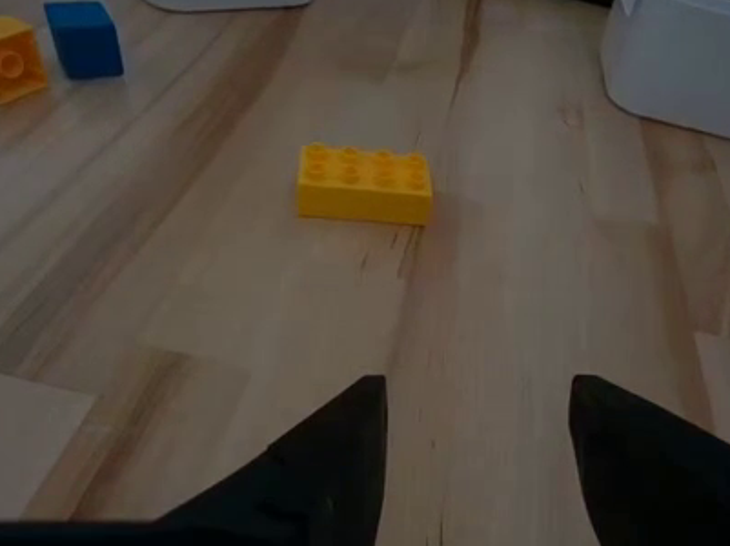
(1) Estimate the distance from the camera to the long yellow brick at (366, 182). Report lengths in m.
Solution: 0.280m
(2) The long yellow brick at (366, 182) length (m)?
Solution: 0.063m
